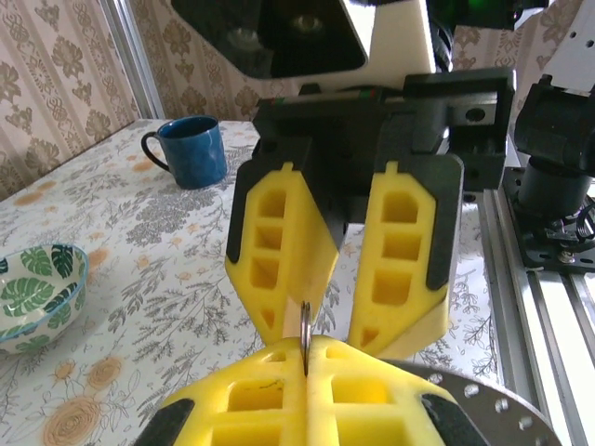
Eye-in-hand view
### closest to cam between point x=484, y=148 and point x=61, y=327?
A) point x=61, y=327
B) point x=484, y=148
B) point x=484, y=148

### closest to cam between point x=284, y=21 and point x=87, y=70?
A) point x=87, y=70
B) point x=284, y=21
B) point x=284, y=21

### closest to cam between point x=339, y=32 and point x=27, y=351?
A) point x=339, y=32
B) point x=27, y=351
A) point x=339, y=32

